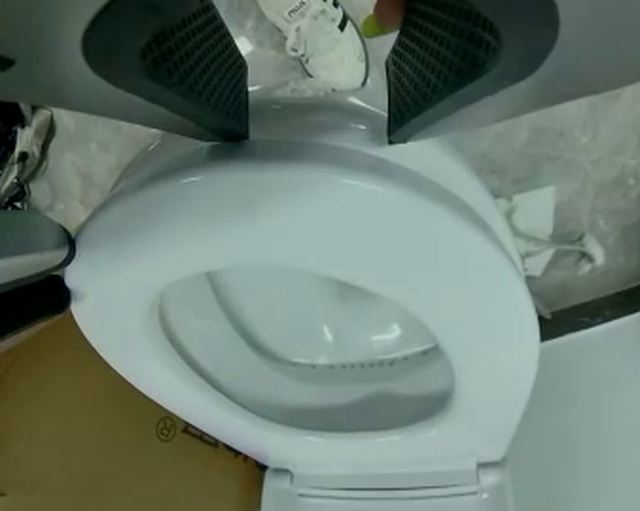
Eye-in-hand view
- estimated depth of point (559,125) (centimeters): 43.3
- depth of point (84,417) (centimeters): 23.2
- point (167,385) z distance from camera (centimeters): 17.6
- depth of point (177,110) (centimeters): 6.7
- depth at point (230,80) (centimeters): 8.5
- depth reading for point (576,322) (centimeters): 65.9
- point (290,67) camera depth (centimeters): 44.2
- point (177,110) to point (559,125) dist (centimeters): 65.1
